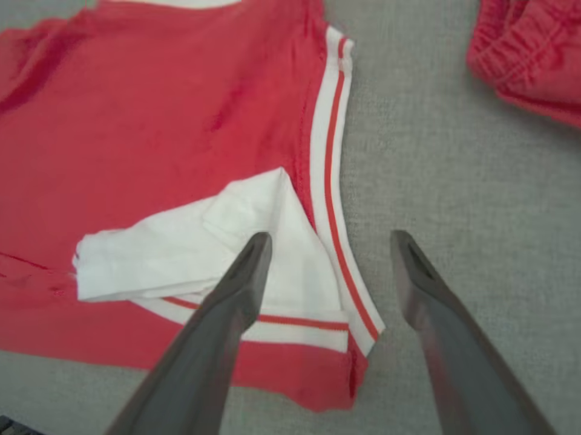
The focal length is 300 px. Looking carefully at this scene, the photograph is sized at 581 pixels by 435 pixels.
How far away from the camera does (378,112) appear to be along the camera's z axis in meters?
0.153

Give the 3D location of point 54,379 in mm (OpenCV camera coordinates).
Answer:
(-140, 96, 182)

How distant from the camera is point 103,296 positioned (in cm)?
17.8

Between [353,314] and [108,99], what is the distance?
0.210 m

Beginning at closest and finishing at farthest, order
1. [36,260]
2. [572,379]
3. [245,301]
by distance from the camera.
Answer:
1. [245,301]
2. [572,379]
3. [36,260]

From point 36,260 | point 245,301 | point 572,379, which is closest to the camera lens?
point 245,301

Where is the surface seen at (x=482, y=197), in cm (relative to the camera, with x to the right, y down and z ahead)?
(9.0, -0.9, 13.1)

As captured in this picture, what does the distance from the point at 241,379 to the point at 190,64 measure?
189mm

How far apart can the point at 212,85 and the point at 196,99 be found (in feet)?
0.042

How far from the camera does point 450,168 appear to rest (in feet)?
0.451

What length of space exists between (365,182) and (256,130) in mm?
69

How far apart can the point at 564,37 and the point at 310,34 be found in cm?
12.1

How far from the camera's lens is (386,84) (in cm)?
15.5

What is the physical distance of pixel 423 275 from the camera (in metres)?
0.084

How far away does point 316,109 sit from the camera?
0.519 ft

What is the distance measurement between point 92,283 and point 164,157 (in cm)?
8.5

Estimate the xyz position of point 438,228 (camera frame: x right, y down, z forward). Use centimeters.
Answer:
(7.0, 0.5, 13.4)

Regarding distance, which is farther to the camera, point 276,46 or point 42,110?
point 42,110

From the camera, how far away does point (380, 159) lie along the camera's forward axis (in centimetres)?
14.8

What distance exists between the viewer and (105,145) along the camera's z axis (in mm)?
201

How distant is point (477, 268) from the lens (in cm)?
12.7

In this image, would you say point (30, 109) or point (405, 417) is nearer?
point (405, 417)

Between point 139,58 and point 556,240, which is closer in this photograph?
point 556,240
